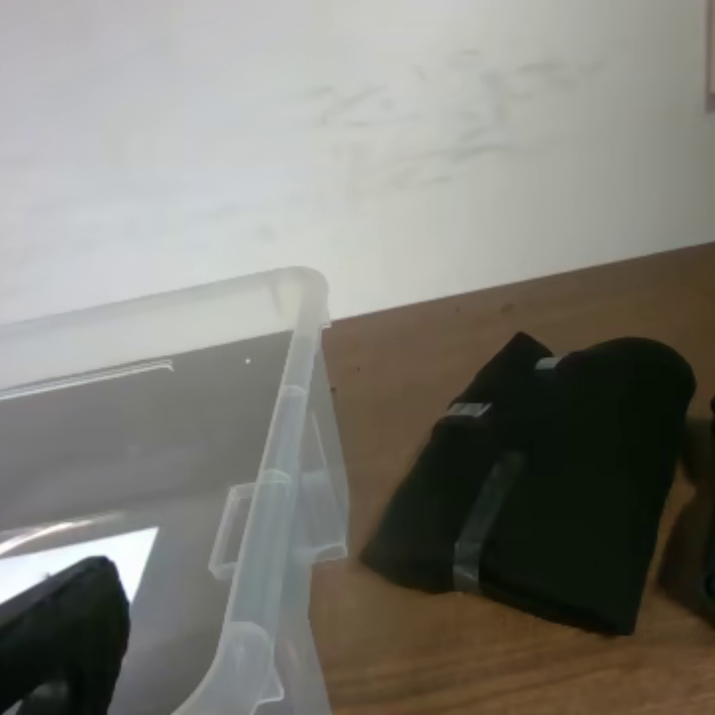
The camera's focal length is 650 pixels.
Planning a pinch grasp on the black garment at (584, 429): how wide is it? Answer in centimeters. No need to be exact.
About 12 centimetres across.
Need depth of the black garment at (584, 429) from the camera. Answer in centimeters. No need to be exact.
The camera is 34 centimetres from the black garment at (584, 429).
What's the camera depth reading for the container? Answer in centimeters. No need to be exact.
Roughly 39 centimetres.
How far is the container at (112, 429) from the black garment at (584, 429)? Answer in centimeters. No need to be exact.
Roughly 28 centimetres.
